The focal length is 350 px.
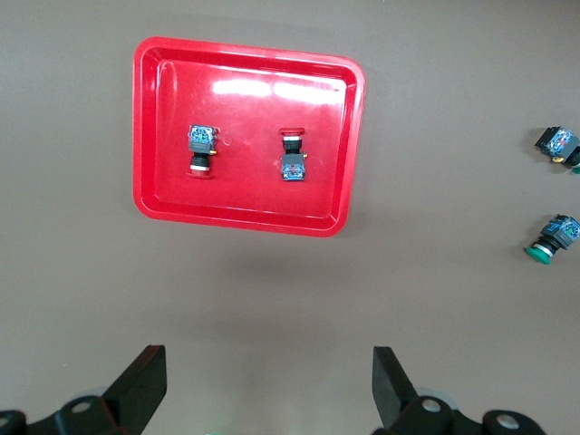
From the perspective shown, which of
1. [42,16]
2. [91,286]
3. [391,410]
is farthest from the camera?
[91,286]

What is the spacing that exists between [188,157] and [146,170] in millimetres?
66

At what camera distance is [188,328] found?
62.3cm

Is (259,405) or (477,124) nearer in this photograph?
(477,124)

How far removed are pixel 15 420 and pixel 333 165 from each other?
0.497 metres

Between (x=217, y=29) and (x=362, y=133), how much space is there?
265 millimetres

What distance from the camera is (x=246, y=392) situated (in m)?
0.652

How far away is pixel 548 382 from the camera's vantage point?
634mm

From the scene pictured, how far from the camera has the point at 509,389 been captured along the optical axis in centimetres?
63.9

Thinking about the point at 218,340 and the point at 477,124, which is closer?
the point at 477,124

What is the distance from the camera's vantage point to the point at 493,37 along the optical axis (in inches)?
19.89

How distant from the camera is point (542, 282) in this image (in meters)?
0.592

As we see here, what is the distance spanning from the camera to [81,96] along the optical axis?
53.6 centimetres

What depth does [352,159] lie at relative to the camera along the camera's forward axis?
0.524 metres

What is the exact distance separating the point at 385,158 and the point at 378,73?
0.125 meters

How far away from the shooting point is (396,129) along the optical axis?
0.538 m

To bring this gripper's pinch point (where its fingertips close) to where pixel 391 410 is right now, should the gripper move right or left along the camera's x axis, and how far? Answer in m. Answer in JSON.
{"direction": "right", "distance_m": 0.045}

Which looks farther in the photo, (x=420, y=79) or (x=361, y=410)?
(x=361, y=410)

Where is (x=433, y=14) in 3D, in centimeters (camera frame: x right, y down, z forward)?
(20.2, -29.7, 50.0)

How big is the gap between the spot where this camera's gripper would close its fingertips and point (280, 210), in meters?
0.414

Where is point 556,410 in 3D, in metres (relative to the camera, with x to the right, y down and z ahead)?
(0.489, 0.349, 0.647)

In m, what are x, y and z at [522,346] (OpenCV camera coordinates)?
(0.409, 0.223, 0.620)

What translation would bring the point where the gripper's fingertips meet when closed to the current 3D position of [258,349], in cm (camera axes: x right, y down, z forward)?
(-5.1, 16.8, 46.6)

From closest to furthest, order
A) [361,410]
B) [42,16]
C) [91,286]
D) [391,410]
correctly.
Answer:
1. [391,410]
2. [42,16]
3. [91,286]
4. [361,410]

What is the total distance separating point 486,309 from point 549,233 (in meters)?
0.161

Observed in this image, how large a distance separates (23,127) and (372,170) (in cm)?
55.5

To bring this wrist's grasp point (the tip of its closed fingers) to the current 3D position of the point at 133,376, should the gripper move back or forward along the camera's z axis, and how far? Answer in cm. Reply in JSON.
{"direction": "back", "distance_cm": 4.2}
